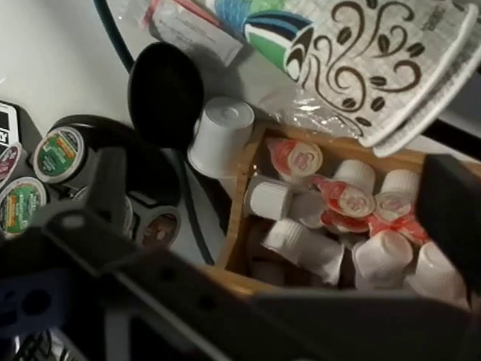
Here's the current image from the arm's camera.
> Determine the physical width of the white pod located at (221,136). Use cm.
approximately 3.7 cm
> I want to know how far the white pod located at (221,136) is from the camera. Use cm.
approximately 39.0 cm
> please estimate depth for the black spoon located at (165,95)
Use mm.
approximately 393 mm
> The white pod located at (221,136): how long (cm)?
approximately 6.0 cm
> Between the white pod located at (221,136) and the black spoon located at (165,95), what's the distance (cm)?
approximately 5.0 cm
